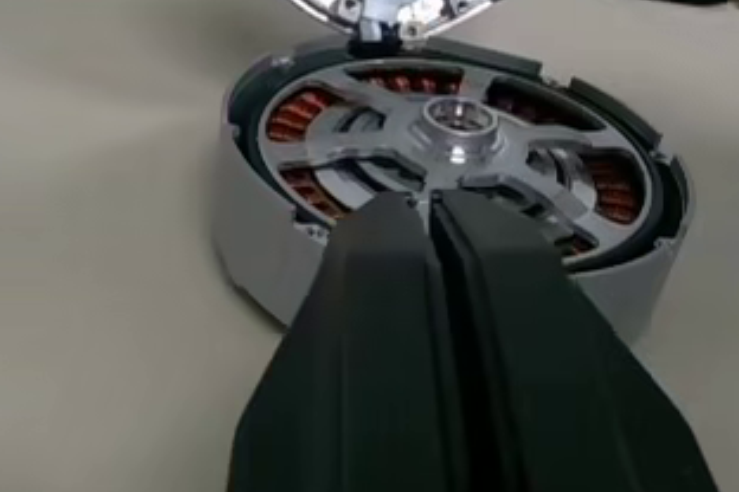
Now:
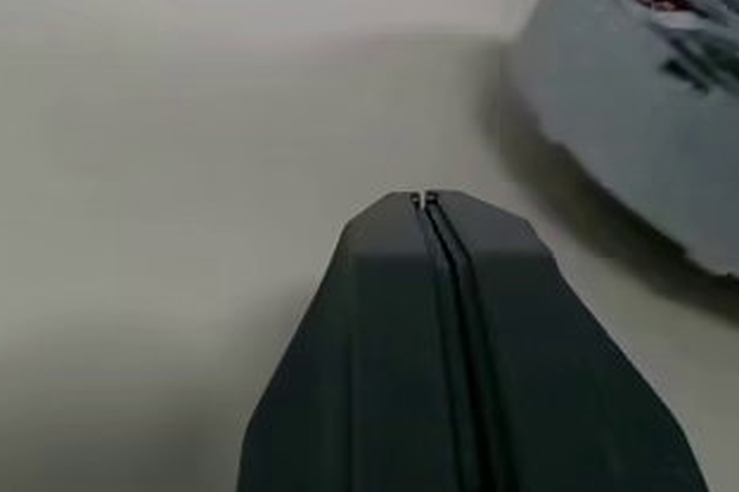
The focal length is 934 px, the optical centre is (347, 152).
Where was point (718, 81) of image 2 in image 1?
moved
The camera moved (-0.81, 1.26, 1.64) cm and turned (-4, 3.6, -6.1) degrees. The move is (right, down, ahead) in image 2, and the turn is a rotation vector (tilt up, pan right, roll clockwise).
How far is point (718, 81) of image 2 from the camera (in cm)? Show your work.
In image 1: it moved, so can't triangulate
Estimated depth ≈ 15.5 cm
